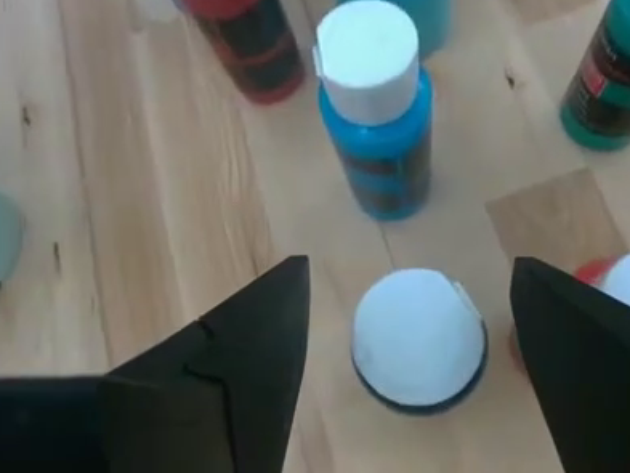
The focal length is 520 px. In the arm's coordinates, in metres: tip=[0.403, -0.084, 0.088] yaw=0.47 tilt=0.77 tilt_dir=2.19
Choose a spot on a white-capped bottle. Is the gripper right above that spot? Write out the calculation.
White-capped bottle: at (415, 340)
Spot straight below the gripper: (427, 288)
Gap right in the picture ≈ -0.003 m
Gap up in the picture ≈ -0.012 m
Picture right, in the arm's axes = (cos(yaw), sin(yaw)) = (cos(0.47), sin(0.47)) = (0.892, 0.453)
Picture up, in the arm's axes = (-sin(yaw), cos(yaw)) = (-0.453, 0.892)
Move = gap right × picture right + gap up × picture up = -0.003 × (0.892, 0.453) + (-0.012) × (-0.453, 0.892) = (0.003, -0.012) m
Goal = tip + move = (0.403, -0.084) + (0.003, -0.012) = (0.406, -0.096) m
Length of the move = √(0.003² + (-0.012)²) = 0.012 m
Lined up (within 0.02 m)? 0.012 < 0.02, so yes
